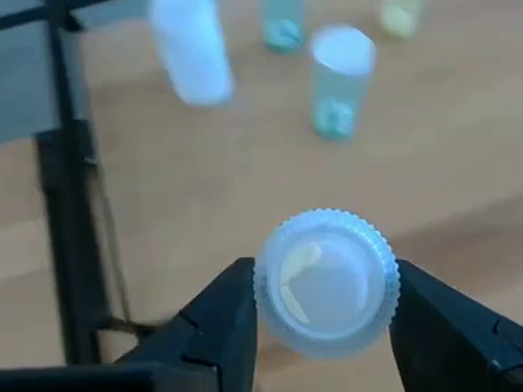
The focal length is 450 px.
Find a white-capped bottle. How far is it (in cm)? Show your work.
Pixel: (326, 284)
Edge pixels: (326, 209), (326, 357)
Size in pixels = 357 − 209 = 148 px
Actual size ≈ 3.1 cm
Depth = focal length × actual size / size in pixels = 450 × 3.1 / 148 = 9.4 cm
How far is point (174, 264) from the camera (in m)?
0.229
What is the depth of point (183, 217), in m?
0.239
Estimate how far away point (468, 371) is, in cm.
6.4
